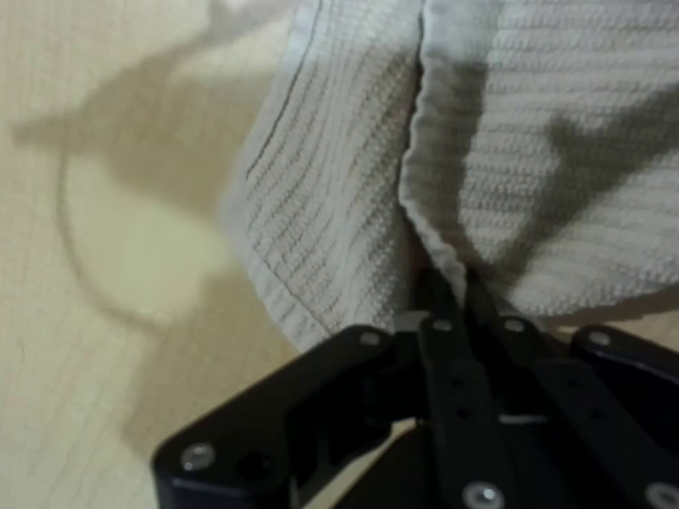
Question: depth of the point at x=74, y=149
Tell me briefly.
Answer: About 234 mm.

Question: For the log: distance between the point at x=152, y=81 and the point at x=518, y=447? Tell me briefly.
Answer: Looks like 191 mm.

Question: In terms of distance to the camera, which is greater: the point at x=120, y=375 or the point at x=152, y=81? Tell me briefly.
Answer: The point at x=120, y=375 sits farther back.

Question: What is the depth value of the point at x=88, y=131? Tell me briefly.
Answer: About 229 mm.

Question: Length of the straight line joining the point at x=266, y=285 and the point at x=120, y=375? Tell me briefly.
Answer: Estimated: 108 mm.

